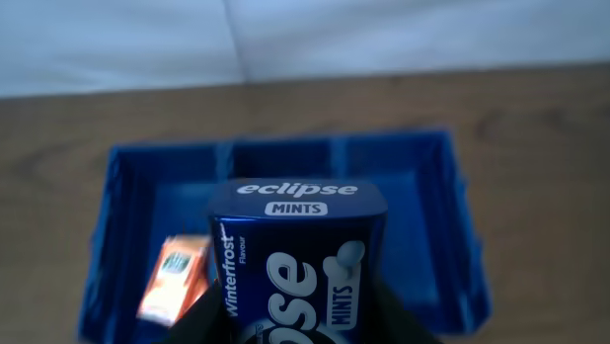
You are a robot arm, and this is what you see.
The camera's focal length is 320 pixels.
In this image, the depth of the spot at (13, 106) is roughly 397 mm.
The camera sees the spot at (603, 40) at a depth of 360 mm.
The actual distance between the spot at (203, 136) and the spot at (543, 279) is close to 384 mm.
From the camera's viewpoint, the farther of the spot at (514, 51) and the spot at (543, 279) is the spot at (514, 51).
